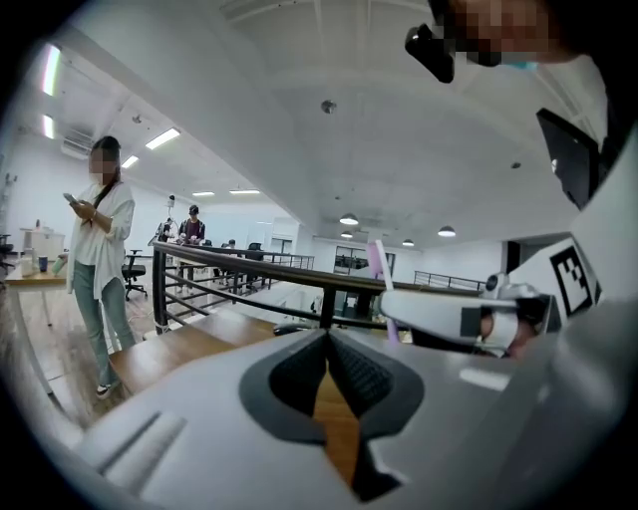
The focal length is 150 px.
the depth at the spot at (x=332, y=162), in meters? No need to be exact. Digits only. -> 3.25
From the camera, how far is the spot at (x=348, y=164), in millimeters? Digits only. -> 3223
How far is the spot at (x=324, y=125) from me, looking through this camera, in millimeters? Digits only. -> 2278
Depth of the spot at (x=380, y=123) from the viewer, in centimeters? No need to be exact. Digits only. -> 203
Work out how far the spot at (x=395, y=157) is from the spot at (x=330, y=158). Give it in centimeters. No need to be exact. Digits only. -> 145
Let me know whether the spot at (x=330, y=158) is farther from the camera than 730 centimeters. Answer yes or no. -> No.
